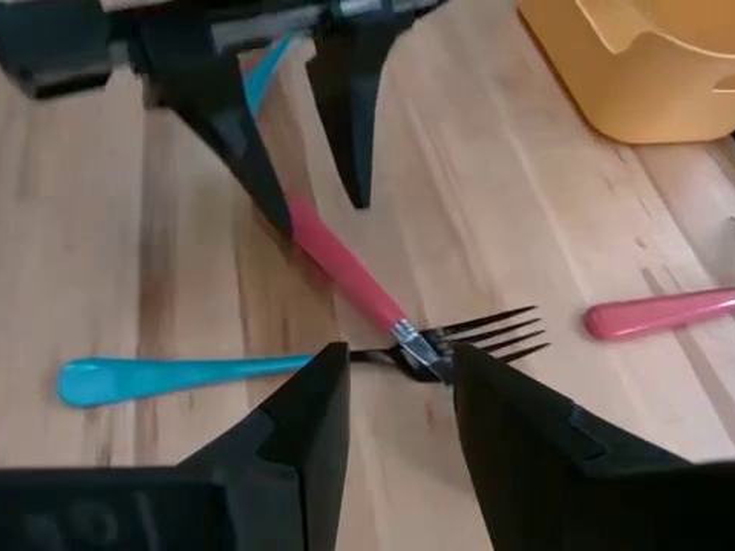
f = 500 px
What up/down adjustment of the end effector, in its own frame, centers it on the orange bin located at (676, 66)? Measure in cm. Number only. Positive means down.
-6.8
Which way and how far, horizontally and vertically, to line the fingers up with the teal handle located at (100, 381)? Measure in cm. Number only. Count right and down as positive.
-11.5, +5.4
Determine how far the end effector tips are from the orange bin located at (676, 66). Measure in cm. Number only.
27.2
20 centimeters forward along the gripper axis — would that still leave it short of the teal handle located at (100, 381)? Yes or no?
no
